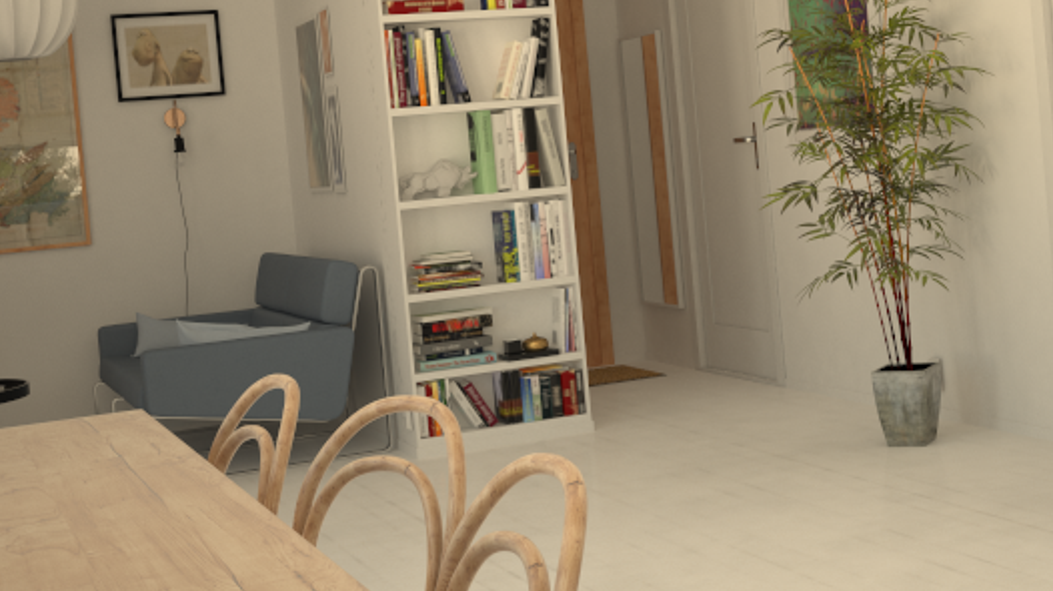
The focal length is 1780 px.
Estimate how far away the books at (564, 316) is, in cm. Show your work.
Opposite edges: (564, 289), (565, 352)
Physical size ≈ 25.2 cm
Apparent size = √((565 − 564)² + (352 − 289)²) = 63 px
Depth = focal length × physical size ÷ apparent size = 1780 × 25.2 ÷ 63 = 712.0 cm
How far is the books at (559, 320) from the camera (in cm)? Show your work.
Opposite edges: (559, 289), (560, 352)
Physical size ≈ 25.1 cm
Apparent size = √((560 − 559)² + (352 − 289)²) = 63 px
Depth = focal length × physical size ÷ apparent size = 1780 × 25.1 ÷ 63 = 709.2 cm
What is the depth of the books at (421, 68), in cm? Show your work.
Opposite edges: (419, 31), (423, 105)
Physical size ≈ 28.9 cm
Apparent size = √((423 − 419)² + (105 − 31)²) = 74 px
Depth = focal length × physical size ÷ apparent size = 1780 × 28.9 ÷ 74 = 695.2 cm
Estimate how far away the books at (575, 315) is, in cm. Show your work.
Opposite edges: (571, 288), (575, 350)
Physical size ≈ 24.9 cm
Apparent size = √((575 − 571)² + (350 − 288)²) = 62 px
Depth = focal length × physical size ÷ apparent size = 1780 × 24.9 ÷ 62 = 714.9 cm
